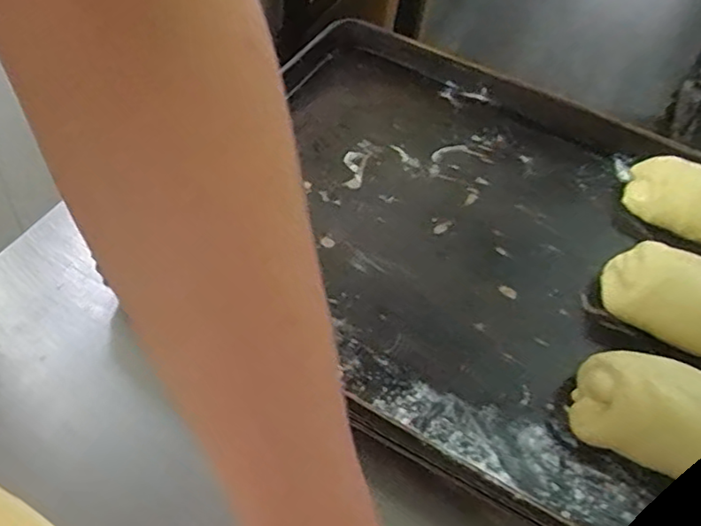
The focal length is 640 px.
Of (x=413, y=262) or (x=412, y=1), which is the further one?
(x=412, y=1)

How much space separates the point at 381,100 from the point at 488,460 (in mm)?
378

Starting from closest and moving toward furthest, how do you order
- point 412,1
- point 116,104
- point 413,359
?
point 116,104 < point 413,359 < point 412,1

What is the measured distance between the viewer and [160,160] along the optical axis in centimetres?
22.0

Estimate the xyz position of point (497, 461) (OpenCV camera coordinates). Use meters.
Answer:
(0.095, 0.129, 0.427)

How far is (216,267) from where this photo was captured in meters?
0.23

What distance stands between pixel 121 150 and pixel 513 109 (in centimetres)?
53.7

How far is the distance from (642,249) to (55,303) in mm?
467

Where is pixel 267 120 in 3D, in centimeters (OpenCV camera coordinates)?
(-3.1, -5.3, 23.4)

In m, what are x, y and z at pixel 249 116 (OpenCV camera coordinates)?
(-0.037, -0.053, 0.230)

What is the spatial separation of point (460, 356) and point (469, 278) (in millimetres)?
81

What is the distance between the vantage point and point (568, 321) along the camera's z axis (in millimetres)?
515

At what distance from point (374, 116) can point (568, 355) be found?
299 mm

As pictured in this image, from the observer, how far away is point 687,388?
431 mm

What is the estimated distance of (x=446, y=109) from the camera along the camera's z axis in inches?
26.10

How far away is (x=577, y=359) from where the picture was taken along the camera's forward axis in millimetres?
485

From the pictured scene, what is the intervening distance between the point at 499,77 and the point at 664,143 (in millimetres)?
170

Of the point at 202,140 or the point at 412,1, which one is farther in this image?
the point at 412,1

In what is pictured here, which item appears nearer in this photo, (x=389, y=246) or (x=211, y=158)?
(x=211, y=158)

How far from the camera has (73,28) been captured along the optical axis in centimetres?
19.6

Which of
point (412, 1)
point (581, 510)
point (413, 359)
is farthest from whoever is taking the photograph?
point (412, 1)

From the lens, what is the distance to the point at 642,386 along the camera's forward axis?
0.43m

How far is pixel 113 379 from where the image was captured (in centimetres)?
46.0
